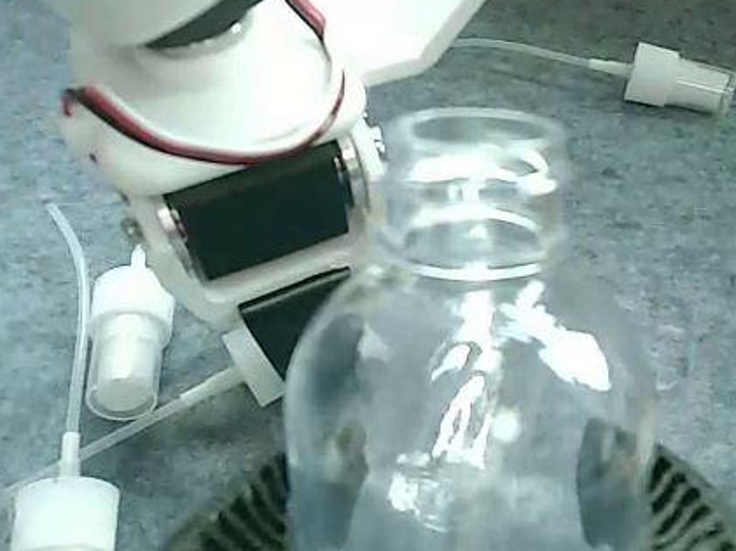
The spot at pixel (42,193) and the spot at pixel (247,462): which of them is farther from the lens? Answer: spot at pixel (42,193)
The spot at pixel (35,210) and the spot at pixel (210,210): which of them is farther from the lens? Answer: spot at pixel (35,210)
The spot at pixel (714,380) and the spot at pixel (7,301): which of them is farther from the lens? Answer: spot at pixel (7,301)
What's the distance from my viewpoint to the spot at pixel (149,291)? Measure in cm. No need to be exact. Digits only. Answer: 24
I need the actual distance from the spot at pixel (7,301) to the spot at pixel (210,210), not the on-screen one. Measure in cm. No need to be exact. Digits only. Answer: 15
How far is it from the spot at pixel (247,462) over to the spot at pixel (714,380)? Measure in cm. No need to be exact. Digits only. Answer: 14
